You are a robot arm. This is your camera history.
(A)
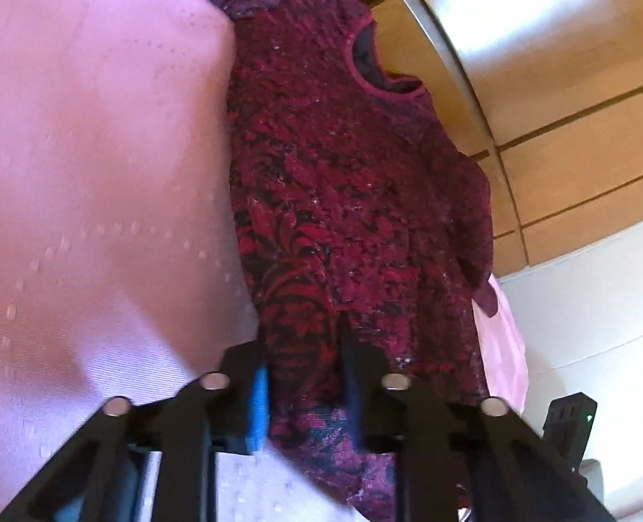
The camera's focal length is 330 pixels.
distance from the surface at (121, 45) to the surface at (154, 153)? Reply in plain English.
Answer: I'd say 0.063 meters.
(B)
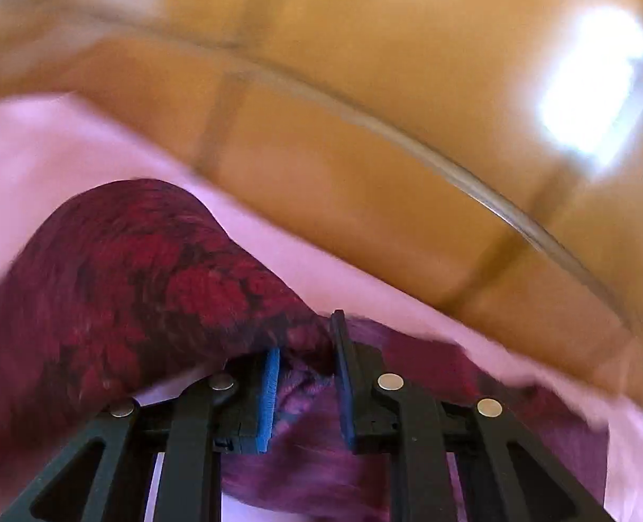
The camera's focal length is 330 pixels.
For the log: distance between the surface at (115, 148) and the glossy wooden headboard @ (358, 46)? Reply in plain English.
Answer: Best guess: 0.300 meters.
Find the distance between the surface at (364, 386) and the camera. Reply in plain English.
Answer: Depth: 0.081 meters.
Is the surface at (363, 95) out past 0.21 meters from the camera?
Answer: yes
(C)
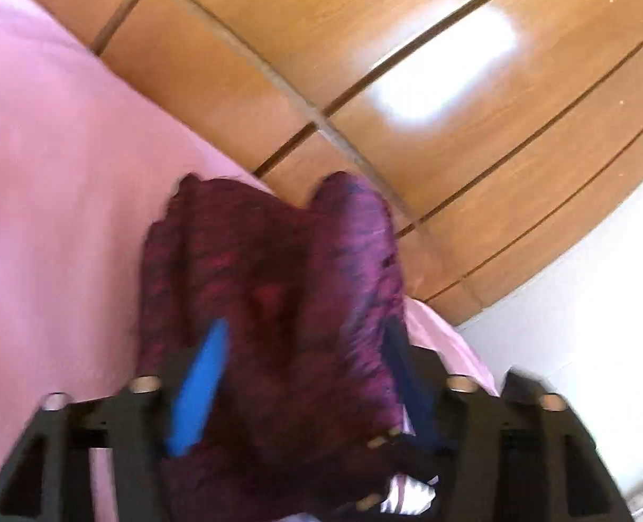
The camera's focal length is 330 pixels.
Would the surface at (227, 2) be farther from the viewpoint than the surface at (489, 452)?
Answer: yes
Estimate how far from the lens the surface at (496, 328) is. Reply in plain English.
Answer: Looks like 1.407 meters.
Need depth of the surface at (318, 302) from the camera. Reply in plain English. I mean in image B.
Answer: Depth: 0.322 meters.
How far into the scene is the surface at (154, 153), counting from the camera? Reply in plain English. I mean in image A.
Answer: Depth: 0.116 meters.
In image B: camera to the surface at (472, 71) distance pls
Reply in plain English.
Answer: Around 0.258 meters.
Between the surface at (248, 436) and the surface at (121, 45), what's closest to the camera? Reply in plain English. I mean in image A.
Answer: The surface at (248, 436), by the look of it.
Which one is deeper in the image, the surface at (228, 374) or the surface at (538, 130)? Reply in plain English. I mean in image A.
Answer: My answer is the surface at (538, 130).
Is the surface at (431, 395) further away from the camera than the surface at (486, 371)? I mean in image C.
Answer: no
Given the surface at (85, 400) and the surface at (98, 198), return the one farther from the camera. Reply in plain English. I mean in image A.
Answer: The surface at (98, 198) is further.
